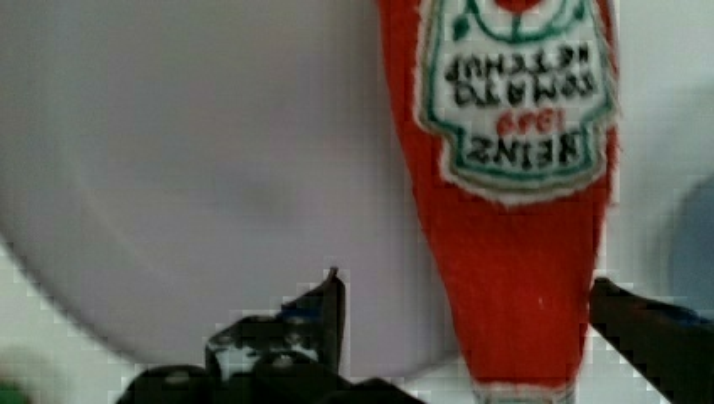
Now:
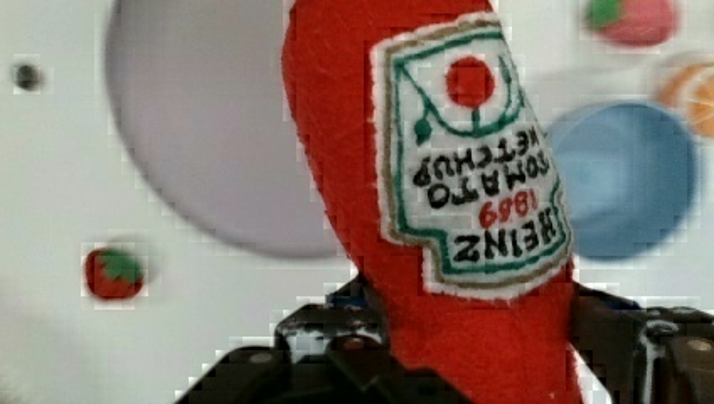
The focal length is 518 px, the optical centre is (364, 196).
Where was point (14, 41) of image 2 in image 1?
out of view
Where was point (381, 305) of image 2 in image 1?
on the gripper
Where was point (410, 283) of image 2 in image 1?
moved
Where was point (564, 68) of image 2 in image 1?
out of view
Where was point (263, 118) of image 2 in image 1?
out of view
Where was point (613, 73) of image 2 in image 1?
out of view
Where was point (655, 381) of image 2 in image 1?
on the gripper
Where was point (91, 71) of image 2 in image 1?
out of view
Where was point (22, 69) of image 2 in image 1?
out of view
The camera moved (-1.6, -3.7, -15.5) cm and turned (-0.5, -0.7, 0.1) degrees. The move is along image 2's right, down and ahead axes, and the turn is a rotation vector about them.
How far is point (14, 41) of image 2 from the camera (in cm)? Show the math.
In image 1: out of view, so can't triangulate
Depth by eye ≈ 37.5 cm
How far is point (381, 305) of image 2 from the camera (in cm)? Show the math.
In image 1: it moves with the camera, so can't triangulate
Depth by eye ≈ 13.4 cm
